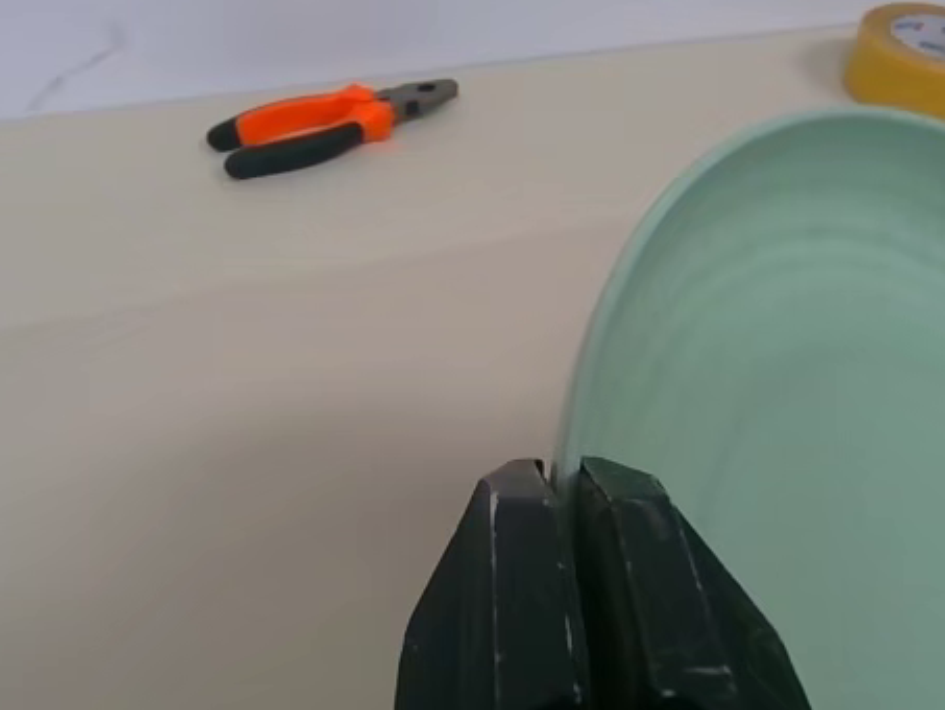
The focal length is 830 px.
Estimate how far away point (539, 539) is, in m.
0.08
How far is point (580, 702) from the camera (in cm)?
6.3
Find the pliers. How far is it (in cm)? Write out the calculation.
Pixel: (288, 134)
Opposite edges: (220, 151), (454, 97)
Span in pixels = √((454 − 220)² + (151 − 97)²) = 240 px
Physical span ≈ 13.0 cm
Depth = focal length × physical span ÷ span in pixels = 830 × 13.0 ÷ 240 = 45.0 cm
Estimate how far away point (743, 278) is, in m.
0.15
